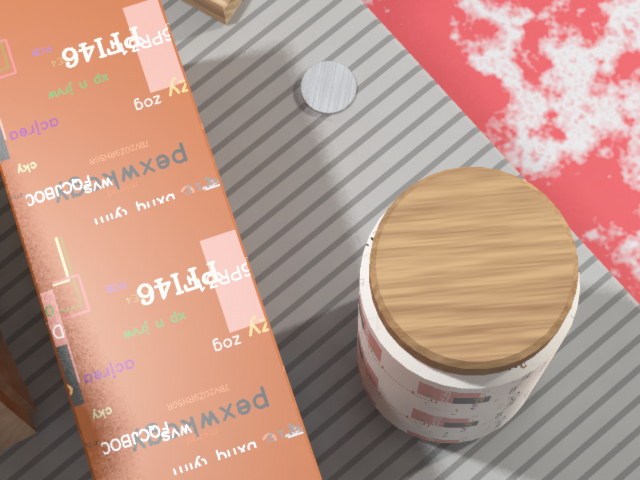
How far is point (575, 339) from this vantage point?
2.179ft

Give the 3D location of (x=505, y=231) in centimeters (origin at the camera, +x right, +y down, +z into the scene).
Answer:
(5.8, -0.3, 52.4)

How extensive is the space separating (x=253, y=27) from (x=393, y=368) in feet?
0.67

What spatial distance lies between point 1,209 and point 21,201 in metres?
0.17

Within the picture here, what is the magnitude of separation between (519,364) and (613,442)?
14.5 centimetres

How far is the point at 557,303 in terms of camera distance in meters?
0.52

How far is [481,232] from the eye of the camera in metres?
0.52

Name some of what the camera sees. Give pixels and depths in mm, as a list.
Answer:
- coin (328,87): 691 mm

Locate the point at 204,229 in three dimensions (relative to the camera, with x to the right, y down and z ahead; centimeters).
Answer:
(-3.5, -0.3, 51.2)

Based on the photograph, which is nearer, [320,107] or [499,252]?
[499,252]

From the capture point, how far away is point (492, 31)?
1355 millimetres

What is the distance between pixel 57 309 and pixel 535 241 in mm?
149

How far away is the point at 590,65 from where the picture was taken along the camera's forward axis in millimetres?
1347

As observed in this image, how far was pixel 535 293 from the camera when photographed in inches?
20.42

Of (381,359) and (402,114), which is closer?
(381,359)

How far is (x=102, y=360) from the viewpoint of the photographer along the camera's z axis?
502 millimetres

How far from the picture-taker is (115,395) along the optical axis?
0.50 m

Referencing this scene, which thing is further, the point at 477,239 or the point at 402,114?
the point at 402,114
